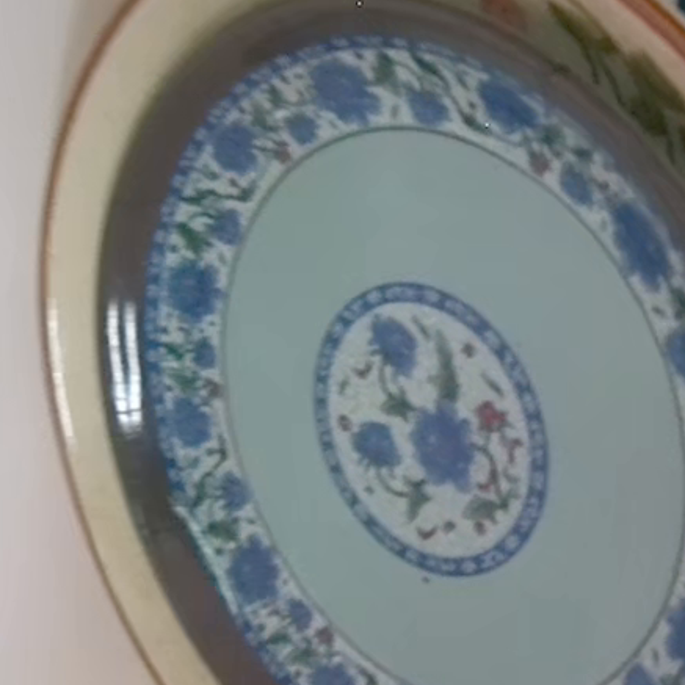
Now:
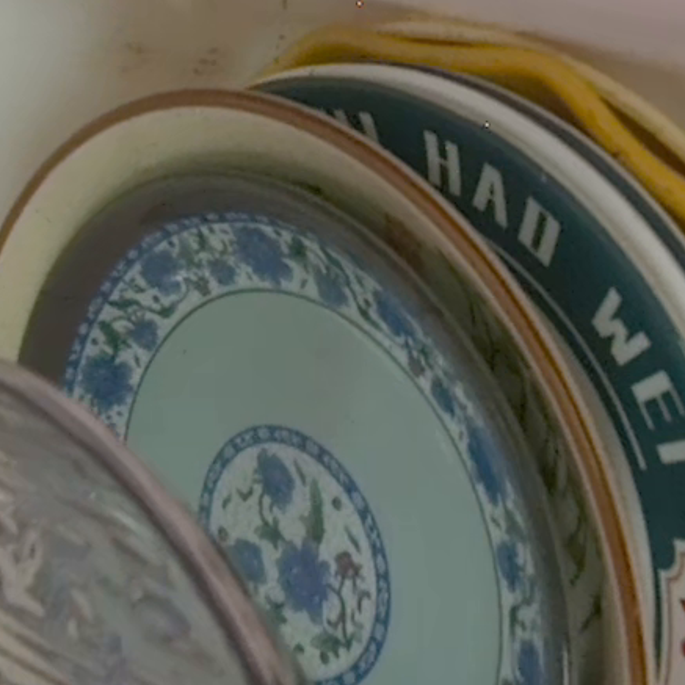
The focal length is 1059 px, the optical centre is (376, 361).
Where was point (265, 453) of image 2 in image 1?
[379, 318]
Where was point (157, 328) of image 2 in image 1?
[239, 216]
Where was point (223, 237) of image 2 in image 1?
[298, 84]
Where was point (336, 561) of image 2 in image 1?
[477, 416]
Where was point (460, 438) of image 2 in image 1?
[602, 228]
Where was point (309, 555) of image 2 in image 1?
[445, 418]
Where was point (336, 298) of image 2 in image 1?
[434, 115]
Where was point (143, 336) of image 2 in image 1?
[224, 229]
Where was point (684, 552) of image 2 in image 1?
out of view
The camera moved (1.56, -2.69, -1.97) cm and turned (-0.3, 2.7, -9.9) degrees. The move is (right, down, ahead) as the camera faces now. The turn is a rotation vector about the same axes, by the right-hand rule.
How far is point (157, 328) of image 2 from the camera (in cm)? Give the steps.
In image 1: (239, 216)
Lens distortion: small, but non-square pixels can throw off triangulation
Depth ~ 22.8 cm
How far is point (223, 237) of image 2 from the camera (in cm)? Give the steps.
In image 1: (298, 84)
Lens distortion: small, but non-square pixels can throw off triangulation
Depth ~ 20.4 cm
